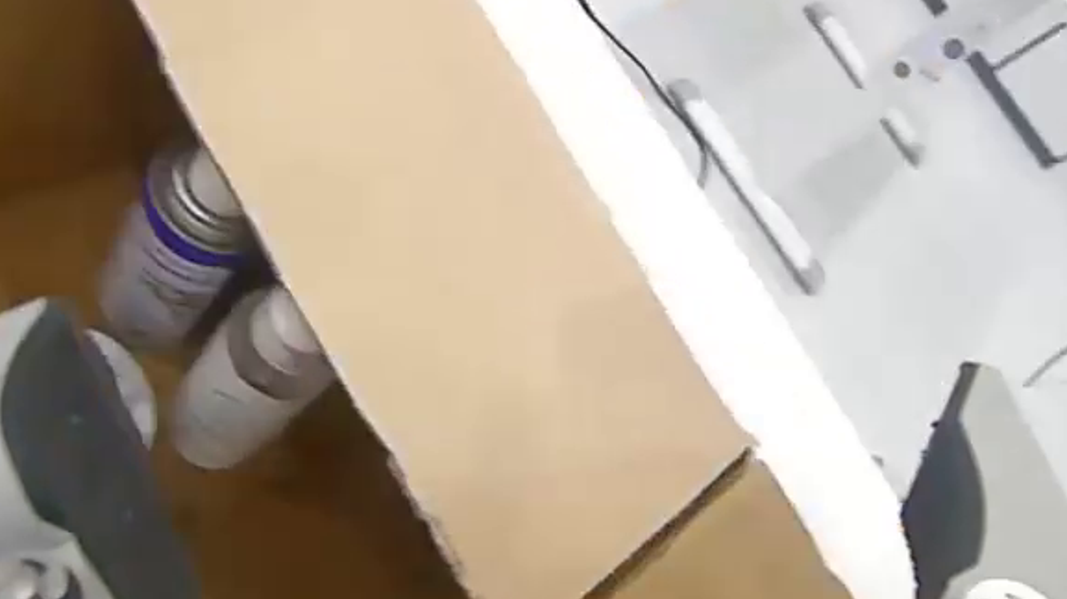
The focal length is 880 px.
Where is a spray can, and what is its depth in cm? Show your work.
Location: (180, 241)
Opposite edges: (123, 226), (232, 276)
Size in pixels = sqrt((232 - 123)^2 + (276 - 226)^2) = 120 px
Real size: about 4.0 cm
Distance = focal length * real size / size in pixels = 880 * 4.0 / 120 = 29.3 cm
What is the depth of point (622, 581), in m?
0.245
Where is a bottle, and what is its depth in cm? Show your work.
Location: (263, 363)
Opposite edges: (206, 343), (285, 426)
Size in pixels = sqrt((285 - 206)^2 + (426 - 343)^2) = 115 px
Real size: about 3.8 cm
Distance = focal length * real size / size in pixels = 880 * 3.8 / 115 = 29.1 cm
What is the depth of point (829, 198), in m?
2.001
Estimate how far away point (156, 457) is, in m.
0.343
